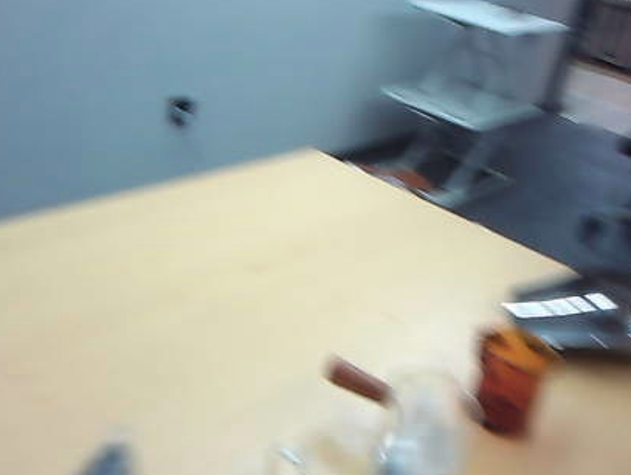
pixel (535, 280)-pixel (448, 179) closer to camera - pixel (535, 280)
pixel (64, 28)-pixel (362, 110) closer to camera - pixel (64, 28)
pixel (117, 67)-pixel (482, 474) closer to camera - pixel (482, 474)
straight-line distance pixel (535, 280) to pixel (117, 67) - 5 feet
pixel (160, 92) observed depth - 7 feet
